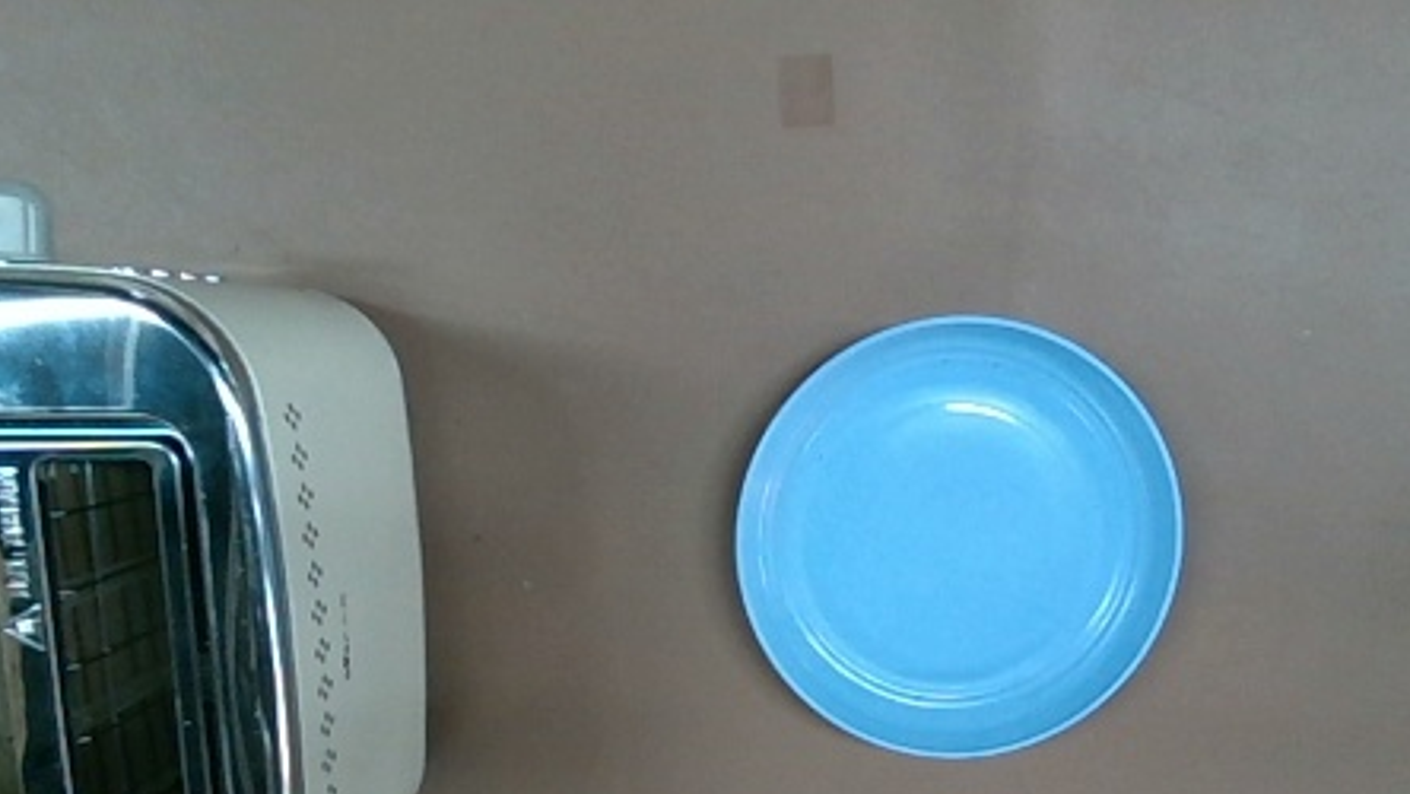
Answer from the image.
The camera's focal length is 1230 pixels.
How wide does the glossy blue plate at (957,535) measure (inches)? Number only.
7.9
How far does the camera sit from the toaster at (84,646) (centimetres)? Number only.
39.2
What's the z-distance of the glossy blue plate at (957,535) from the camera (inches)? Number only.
22.1
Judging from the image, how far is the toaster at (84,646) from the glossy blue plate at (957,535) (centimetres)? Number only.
34.9
